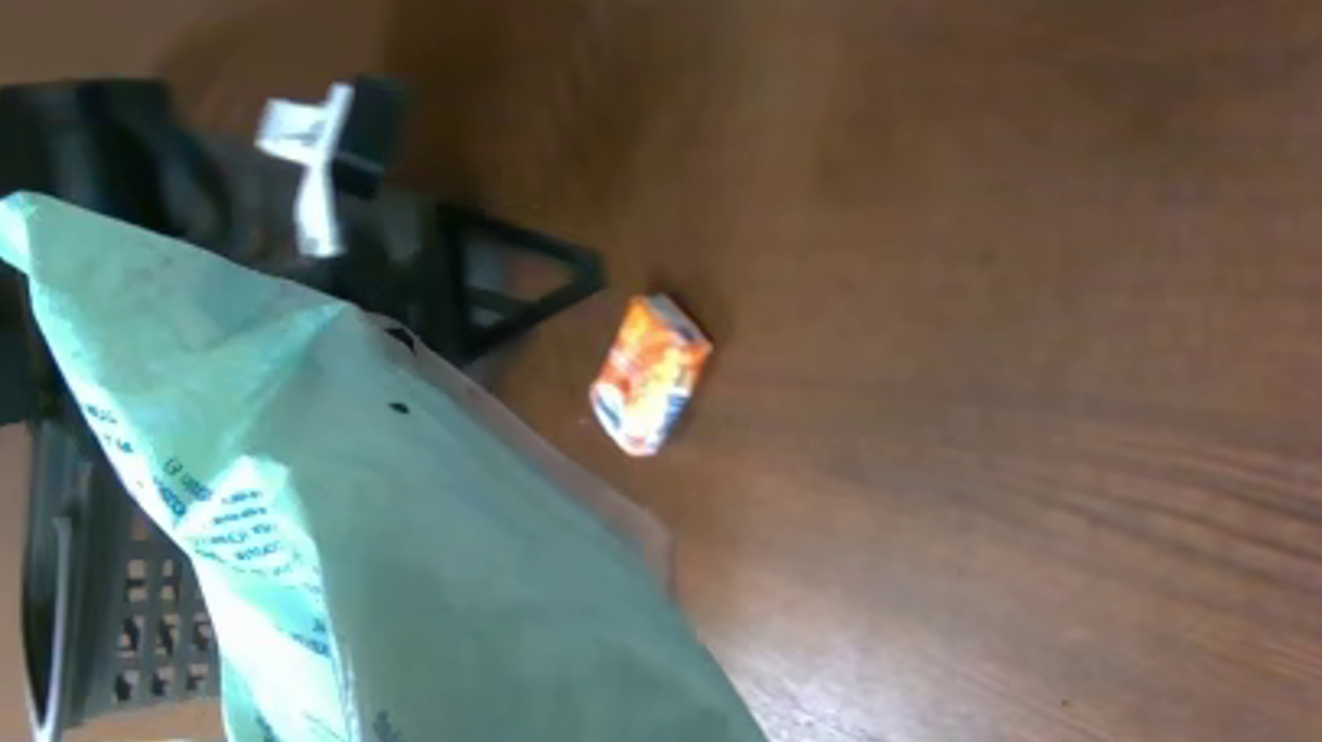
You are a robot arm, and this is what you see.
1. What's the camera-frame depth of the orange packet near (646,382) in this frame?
It's roughly 0.561 metres from the lens.
